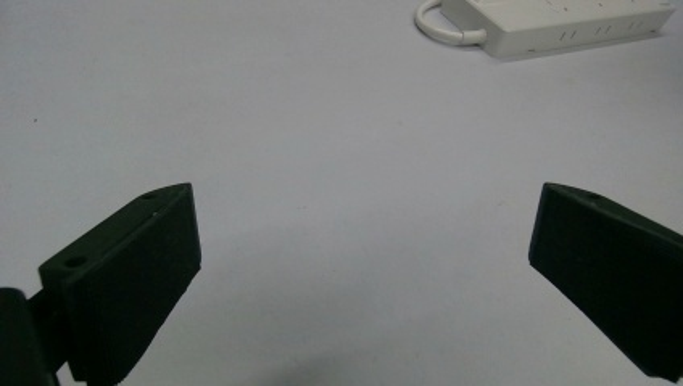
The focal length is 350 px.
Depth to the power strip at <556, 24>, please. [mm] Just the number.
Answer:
290
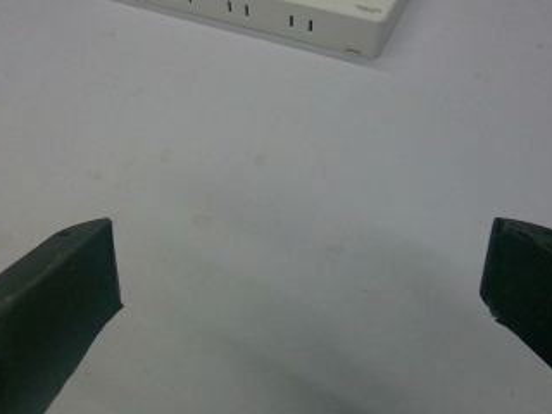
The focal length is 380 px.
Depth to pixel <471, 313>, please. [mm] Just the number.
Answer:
143
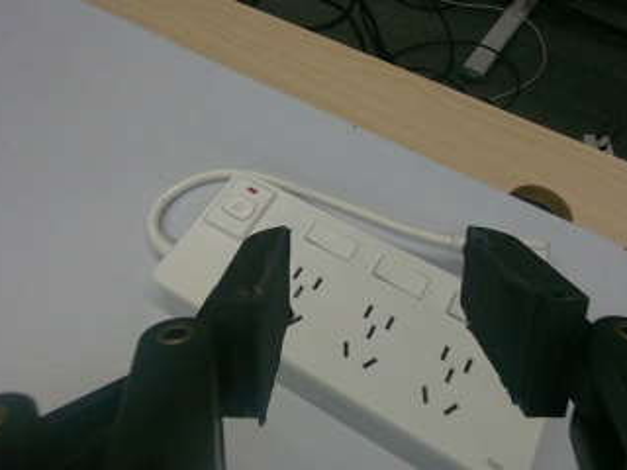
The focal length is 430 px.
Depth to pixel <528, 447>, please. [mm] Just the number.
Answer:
190
